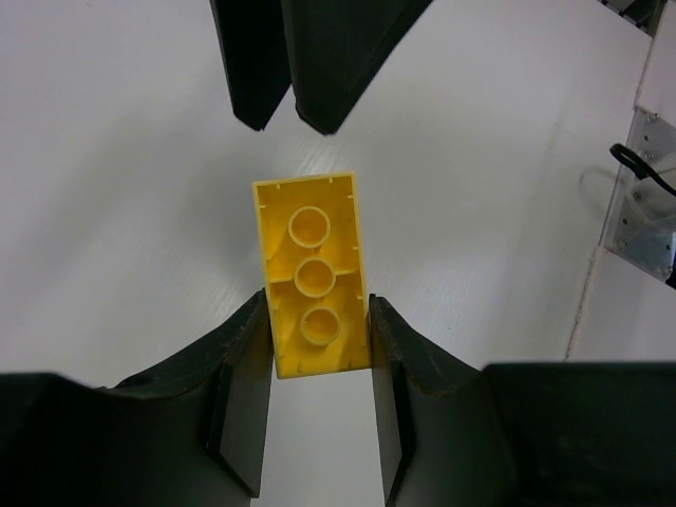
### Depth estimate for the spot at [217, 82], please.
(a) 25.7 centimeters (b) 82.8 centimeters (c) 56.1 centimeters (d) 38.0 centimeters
d

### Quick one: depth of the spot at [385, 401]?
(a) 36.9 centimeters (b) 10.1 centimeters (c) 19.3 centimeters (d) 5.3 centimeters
b

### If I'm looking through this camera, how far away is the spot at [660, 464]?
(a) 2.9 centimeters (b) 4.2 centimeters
a

